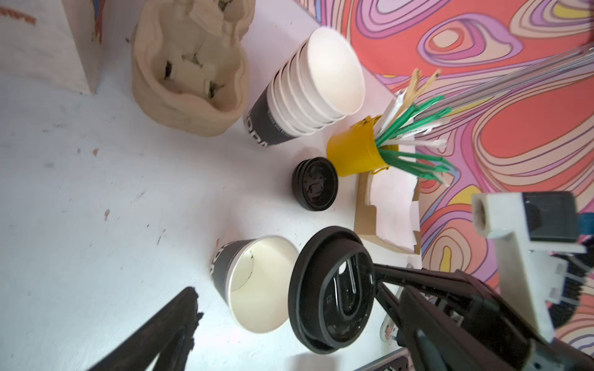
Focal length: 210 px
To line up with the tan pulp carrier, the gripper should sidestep left.
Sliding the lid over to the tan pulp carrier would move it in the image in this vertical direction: up.
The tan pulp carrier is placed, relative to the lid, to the left in this shot.
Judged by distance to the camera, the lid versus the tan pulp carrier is closer.
